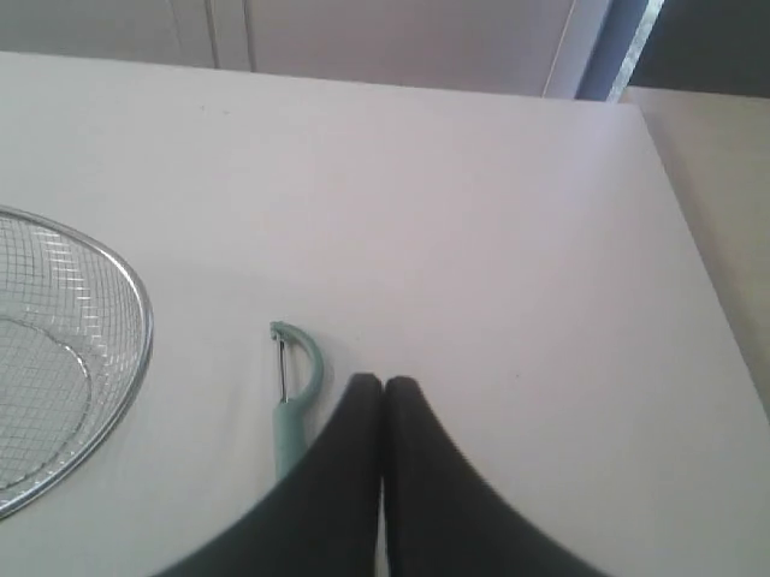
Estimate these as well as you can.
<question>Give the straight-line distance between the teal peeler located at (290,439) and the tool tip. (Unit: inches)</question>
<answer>From the end effector fingertips to the teal peeler located at (290,439) it is 10in.</answer>
